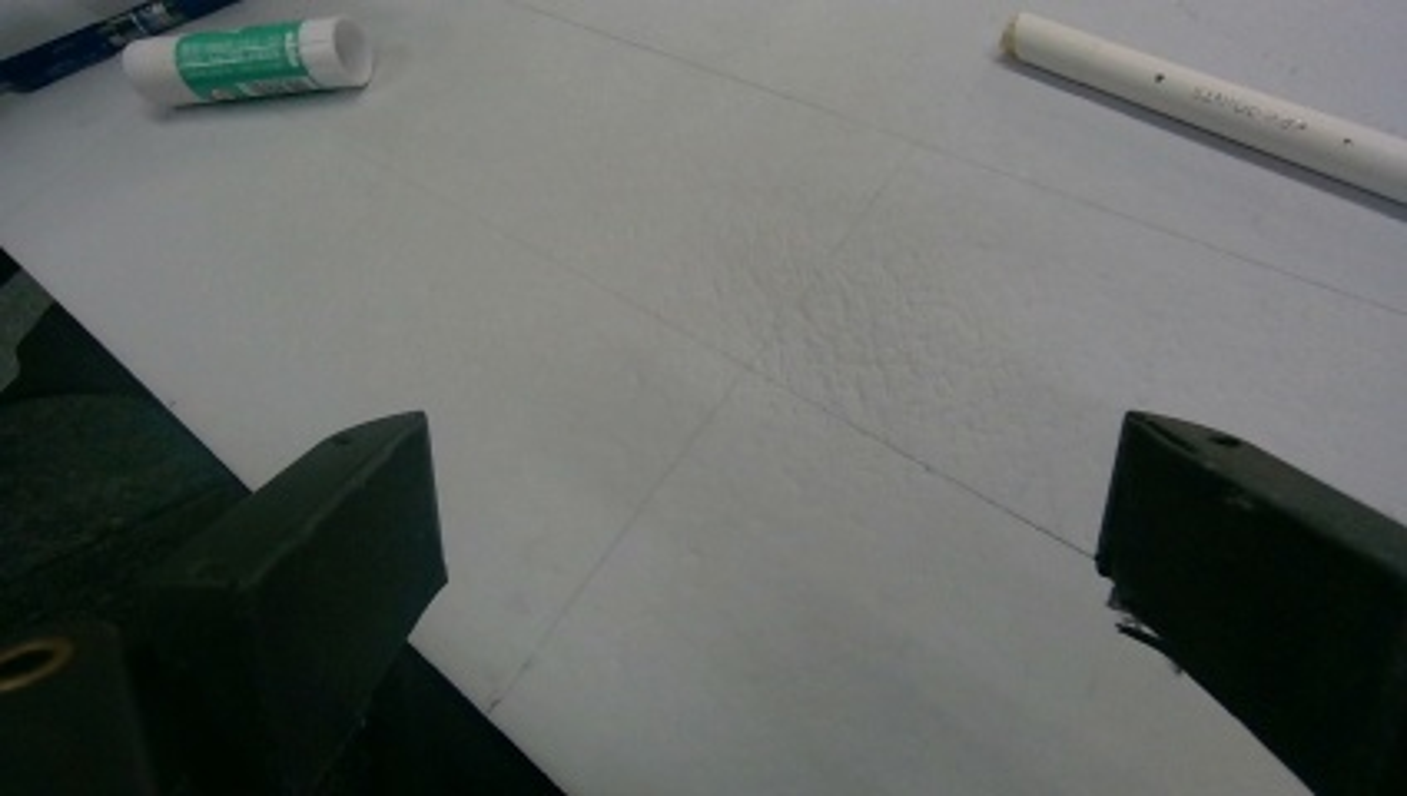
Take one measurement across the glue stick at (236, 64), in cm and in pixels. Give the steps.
True size ≈ 9.9 cm
Edge pixels: (130, 76), (370, 49)
Size in pixels = √((370 − 130)² + (76 − 49)²) = 242 px
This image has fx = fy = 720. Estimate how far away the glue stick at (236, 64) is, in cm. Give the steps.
Distance from the camera = focal length × true size / size in pixels = 720 × 9.9 / 242 = 29.5 cm
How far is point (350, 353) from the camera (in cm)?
22.9
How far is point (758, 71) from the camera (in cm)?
25.1
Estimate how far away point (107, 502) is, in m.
0.22
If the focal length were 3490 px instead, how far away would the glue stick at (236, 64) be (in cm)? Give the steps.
Distance from the camera = focal length × true size / size in pixels = 3490 × 9.9 / 242 = 142.8 cm
